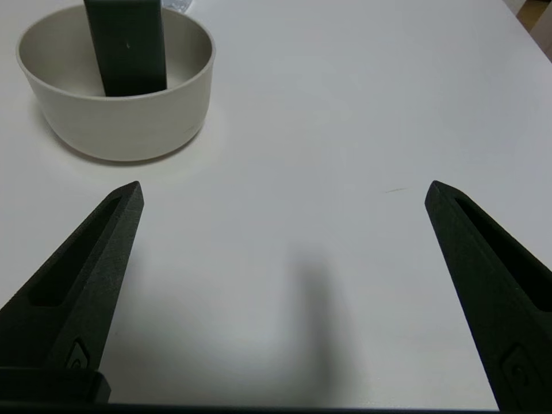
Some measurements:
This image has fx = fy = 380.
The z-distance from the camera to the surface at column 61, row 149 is 0.233 metres.
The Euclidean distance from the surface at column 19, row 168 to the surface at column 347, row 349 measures 0.212 metres.
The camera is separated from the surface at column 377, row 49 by 0.404 metres.
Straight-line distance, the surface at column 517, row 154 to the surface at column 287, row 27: 0.253 metres.
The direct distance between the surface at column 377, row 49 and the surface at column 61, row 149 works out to 0.326 metres.
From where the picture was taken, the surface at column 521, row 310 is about 0.082 metres away.
